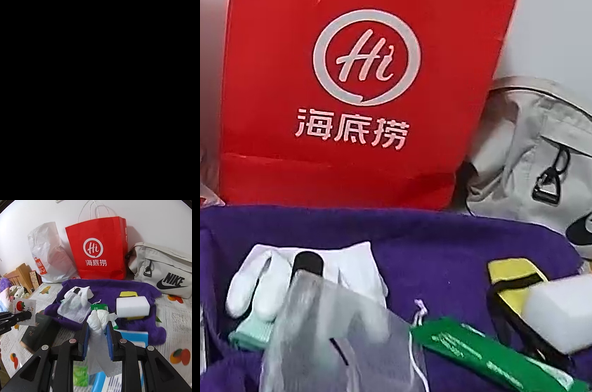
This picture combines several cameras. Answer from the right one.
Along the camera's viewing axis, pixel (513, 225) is 425 mm out.
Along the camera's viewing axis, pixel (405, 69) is 353 mm out.
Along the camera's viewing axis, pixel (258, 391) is 207 mm out.
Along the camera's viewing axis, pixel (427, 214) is 388 mm out.
